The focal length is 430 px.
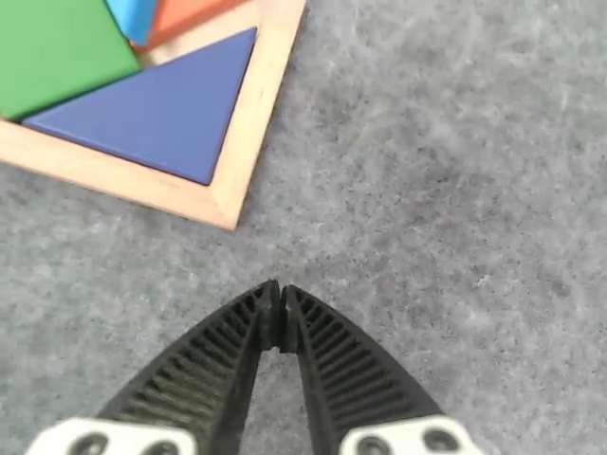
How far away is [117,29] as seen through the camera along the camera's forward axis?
0.11 meters

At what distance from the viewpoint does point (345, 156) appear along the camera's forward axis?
138mm

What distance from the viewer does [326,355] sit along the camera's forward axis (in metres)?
0.10

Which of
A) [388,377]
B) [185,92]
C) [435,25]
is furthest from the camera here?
[435,25]

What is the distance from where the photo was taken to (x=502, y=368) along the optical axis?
0.15 m

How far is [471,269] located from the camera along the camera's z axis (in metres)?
0.15

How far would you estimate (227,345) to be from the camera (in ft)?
0.33

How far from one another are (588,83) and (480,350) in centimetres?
10.8

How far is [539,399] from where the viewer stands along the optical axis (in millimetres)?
156

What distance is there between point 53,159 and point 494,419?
161 mm

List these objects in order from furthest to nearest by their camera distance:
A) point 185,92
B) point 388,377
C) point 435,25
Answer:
point 435,25, point 185,92, point 388,377

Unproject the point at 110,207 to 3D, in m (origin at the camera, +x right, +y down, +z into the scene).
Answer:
(-0.057, -0.006, 0.121)

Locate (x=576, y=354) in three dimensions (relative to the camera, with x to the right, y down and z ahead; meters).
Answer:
(0.099, 0.047, 0.160)

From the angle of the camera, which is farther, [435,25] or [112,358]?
[435,25]

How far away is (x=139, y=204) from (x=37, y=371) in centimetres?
5.3

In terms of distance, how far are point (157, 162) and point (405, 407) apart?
87mm

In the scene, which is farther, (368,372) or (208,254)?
(208,254)

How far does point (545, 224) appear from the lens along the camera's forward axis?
0.16 meters

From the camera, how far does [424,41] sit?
0.14 metres

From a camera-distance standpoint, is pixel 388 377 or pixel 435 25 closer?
pixel 388 377

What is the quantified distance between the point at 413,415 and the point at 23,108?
0.383 feet

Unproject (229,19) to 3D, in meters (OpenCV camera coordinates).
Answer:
(-0.024, -0.061, 0.125)

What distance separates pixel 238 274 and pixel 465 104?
0.316 ft
